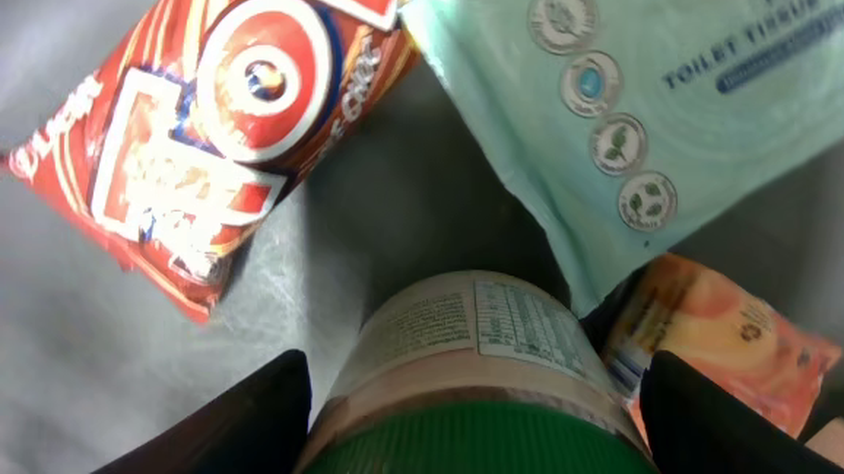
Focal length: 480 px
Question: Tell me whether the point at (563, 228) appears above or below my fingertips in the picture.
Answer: Above.

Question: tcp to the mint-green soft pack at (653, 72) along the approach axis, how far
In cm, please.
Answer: 4 cm.

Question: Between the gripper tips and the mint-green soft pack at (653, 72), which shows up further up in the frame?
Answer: The mint-green soft pack at (653, 72).

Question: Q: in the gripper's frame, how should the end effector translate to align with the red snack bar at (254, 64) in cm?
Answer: Left: 4 cm and up: 6 cm.

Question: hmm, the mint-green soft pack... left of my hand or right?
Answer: Right.

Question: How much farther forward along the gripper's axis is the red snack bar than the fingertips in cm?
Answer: 2 cm.

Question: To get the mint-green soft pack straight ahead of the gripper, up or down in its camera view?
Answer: Up.

